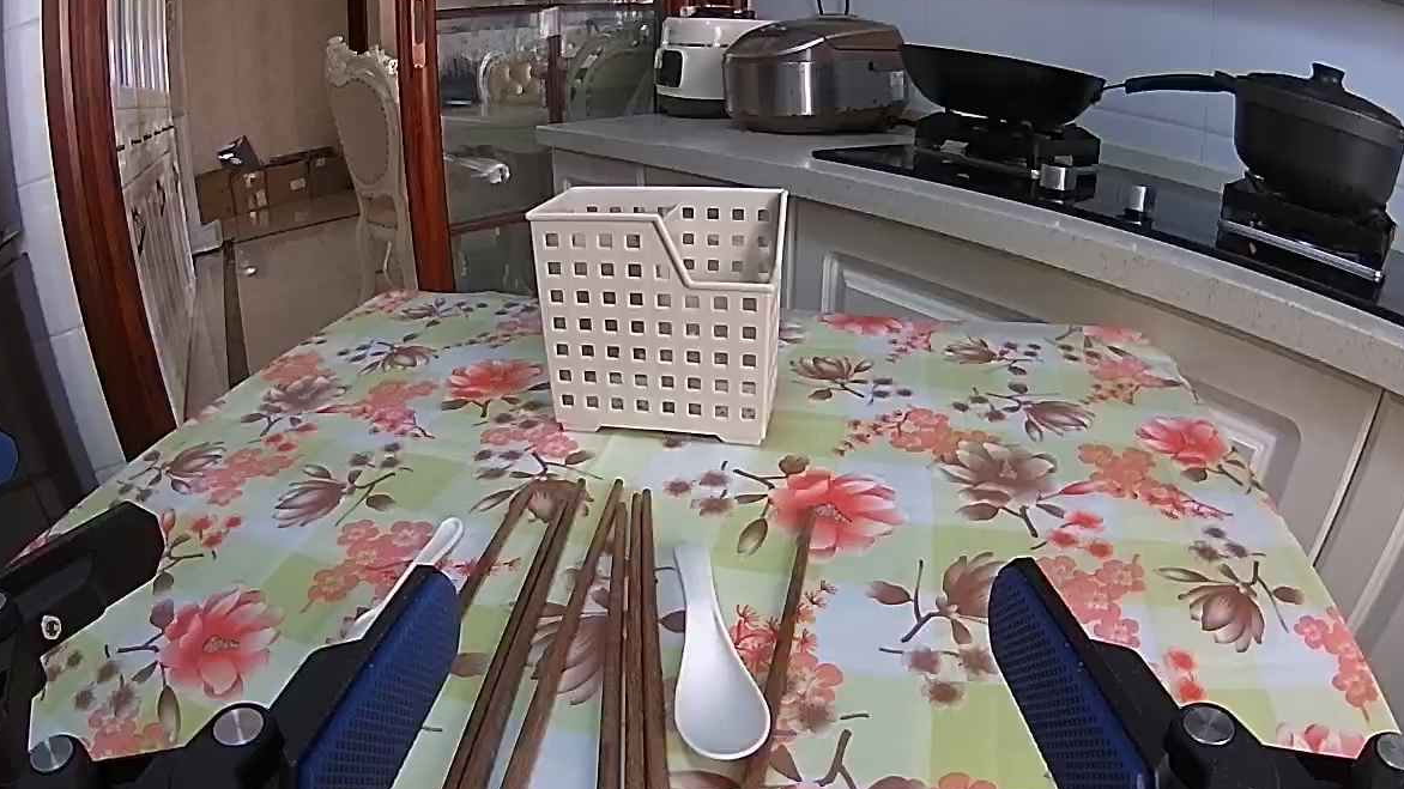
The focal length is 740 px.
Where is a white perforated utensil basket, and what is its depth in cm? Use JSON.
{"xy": [657, 284], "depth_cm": 42.9}
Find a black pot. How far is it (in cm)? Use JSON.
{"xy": [1321, 149], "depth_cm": 56.1}
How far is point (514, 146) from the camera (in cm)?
164.0
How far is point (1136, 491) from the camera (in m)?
0.414
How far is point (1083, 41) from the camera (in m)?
1.083
